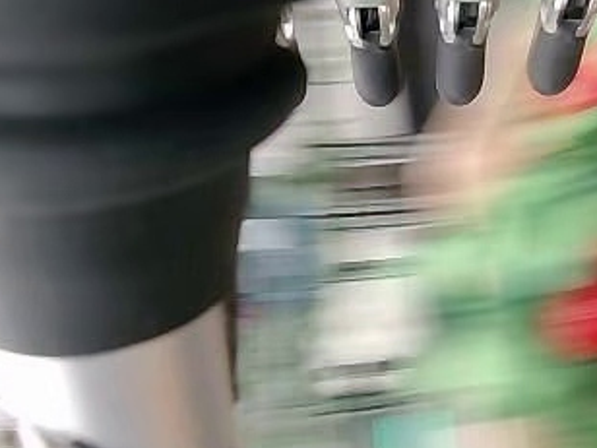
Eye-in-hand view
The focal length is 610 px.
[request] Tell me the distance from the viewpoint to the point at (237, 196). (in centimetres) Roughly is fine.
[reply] The camera is 9 cm from the point at (237, 196).
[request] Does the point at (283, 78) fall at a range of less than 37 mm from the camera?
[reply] No
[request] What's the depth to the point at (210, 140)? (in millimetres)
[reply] It's 65 mm away.
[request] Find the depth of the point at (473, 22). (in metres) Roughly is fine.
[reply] Somewhere near 0.15 m.
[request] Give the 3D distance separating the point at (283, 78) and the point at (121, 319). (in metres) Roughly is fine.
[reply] I'd say 0.04 m.
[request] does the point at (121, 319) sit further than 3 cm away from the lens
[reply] Yes
